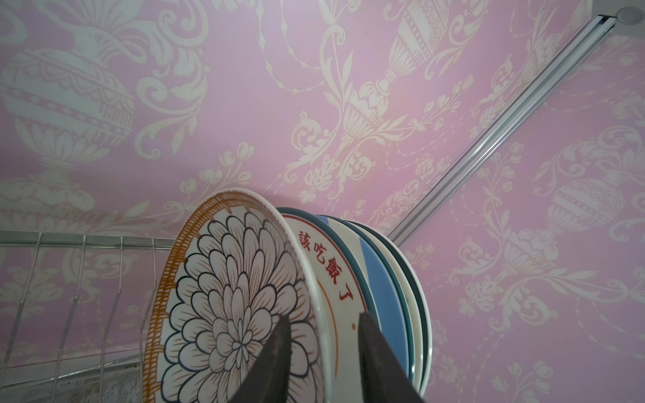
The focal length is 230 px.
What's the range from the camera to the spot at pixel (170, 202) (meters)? roughly 0.292 m
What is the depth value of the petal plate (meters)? roughly 0.176 m
